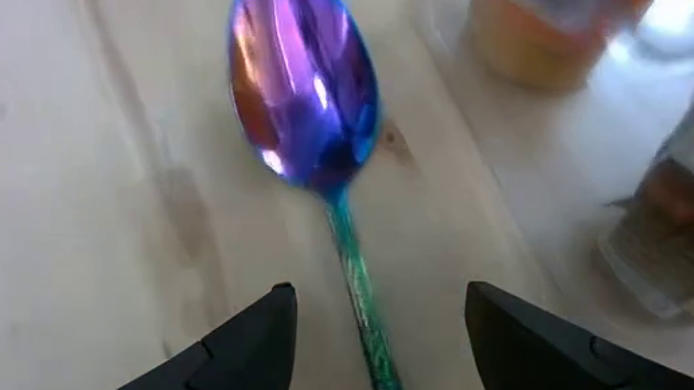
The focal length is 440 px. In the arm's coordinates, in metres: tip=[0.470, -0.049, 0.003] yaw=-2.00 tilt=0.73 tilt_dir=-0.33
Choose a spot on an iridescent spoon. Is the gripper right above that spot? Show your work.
Iridescent spoon: at (303, 78)
Going straight down, the gripper lands at: (392, 313)
Offset right in the image ≈ -0.021 m
Offset up in the image ≈ 0.055 m
Image right, in the arm's axes = (cos(yaw), sin(yaw)) = (cos(-2.00), sin(-2.00)) = (-0.416, -0.909)
Image up, in the arm's axes = (-sin(yaw), cos(yaw)) = (0.909, -0.416)
Move = offset right × image right + offset up × image up = -0.021 × (-0.416, -0.909) + 0.055 × (0.909, -0.416) = (0.059, -0.004) m
Target = tip + move = (0.470, -0.049) + (0.059, -0.004) = (0.529, -0.053) m
Length of the move = √(0.059² + (-0.004)²) = 0.059 m
Lined up (within 0.02 m)? 0.059 ≥ 0.02, so no
